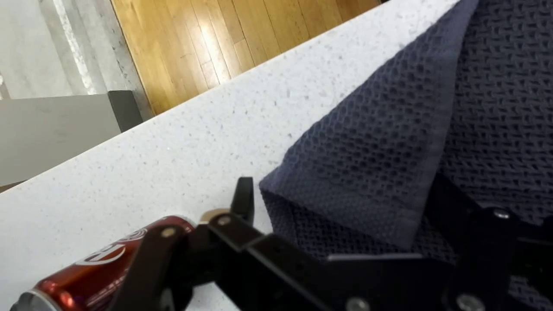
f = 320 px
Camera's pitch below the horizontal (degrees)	59
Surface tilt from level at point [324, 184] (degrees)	14
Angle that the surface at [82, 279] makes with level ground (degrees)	88
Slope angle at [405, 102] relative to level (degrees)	13
